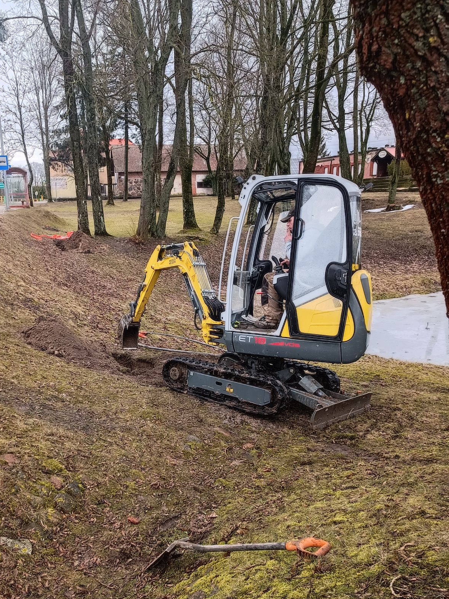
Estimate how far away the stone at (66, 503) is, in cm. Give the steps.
Edge pixels: (54, 501), (76, 501)
Physical span ≈ 18.6 cm
Span in pixels = 76 - 54 = 22 px
Focal length ≈ 520 px
Distance = focal length * physical span / span in pixels = 520 * 18.6 / 22 = 439.6 cm
